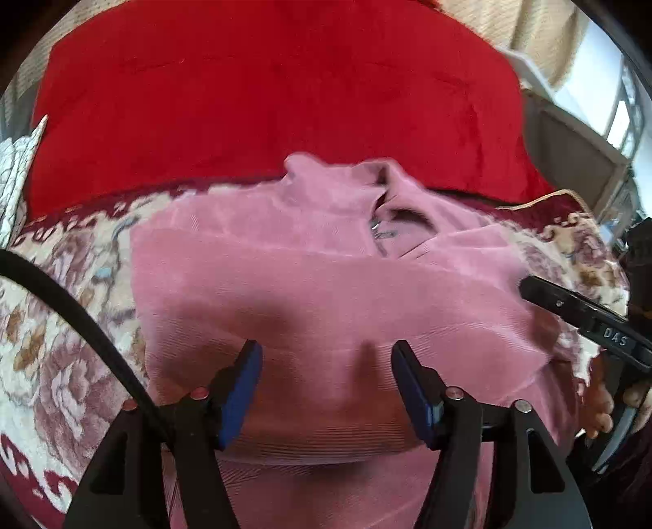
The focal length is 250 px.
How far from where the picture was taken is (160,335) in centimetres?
11.8

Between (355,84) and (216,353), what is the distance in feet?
1.528

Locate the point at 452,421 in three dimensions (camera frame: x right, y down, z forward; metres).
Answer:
(0.039, 0.044, 0.060)

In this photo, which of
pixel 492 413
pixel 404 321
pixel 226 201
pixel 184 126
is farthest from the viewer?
pixel 184 126

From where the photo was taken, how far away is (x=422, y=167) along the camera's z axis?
414mm

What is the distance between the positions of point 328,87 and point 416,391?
46.0 centimetres

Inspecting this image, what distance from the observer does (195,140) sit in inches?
12.64

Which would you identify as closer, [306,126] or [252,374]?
[252,374]

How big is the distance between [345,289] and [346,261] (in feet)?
0.074

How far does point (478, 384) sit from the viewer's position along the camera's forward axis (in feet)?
0.383

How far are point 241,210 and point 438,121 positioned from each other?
0.429 metres

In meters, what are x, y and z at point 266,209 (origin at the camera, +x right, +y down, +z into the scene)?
(-0.061, -0.074, 0.253)

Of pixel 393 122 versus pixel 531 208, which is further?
pixel 531 208

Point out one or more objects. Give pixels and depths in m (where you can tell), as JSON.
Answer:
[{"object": "pink jacket", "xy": [326, 277], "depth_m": 0.158}, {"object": "red blanket", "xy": [265, 89], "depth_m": 0.322}, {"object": "flowered rug", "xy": [61, 325]}, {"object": "collar", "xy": [346, 179], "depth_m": 0.300}]

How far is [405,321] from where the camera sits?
14.3 centimetres

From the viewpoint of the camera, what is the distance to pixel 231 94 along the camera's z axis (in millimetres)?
311

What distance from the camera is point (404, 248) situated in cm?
23.0

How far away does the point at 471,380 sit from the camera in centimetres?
11.9
